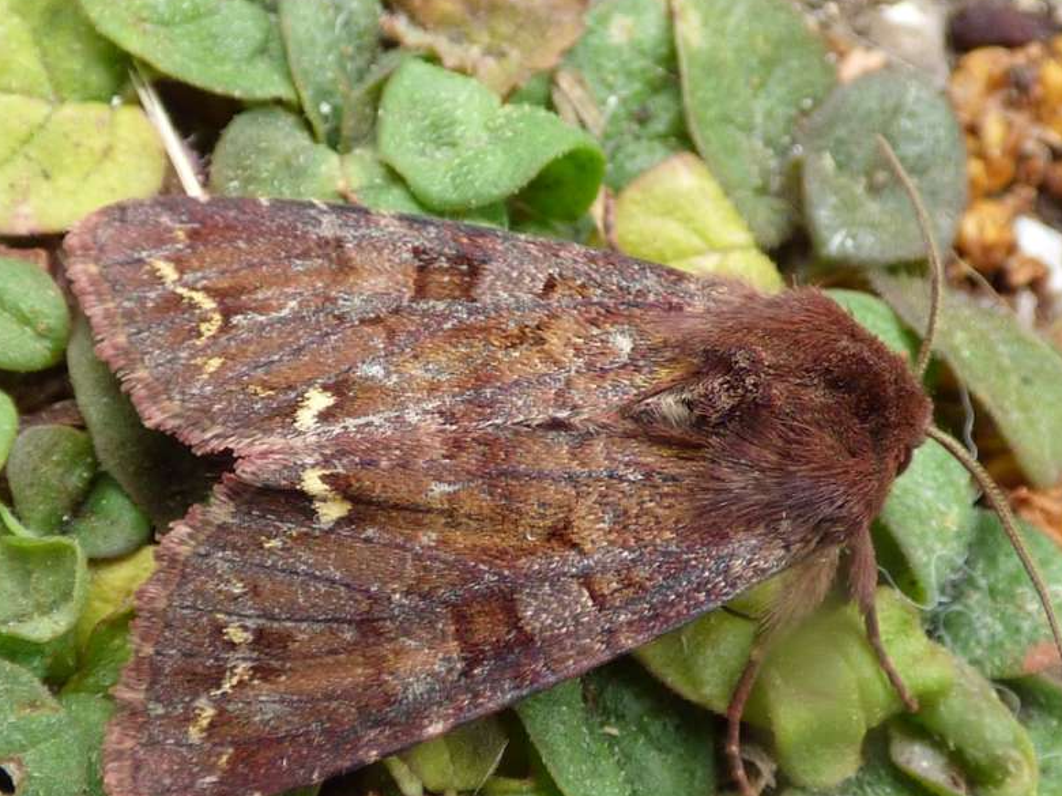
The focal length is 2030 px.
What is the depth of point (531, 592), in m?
0.048
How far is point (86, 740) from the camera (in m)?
0.046
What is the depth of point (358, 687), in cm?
4.6
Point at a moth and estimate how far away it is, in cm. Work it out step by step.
Pixel: (456, 474)
Opposite edges: (162, 539), (930, 408)
Size in pixels = sqrt((930 - 162)**2 + (539 - 408)**2) = 779 px
Actual size ~ 1.9 cm
Depth = focal length * actual size / size in pixels = 2030 * 1.9 / 779 = 5.0 cm
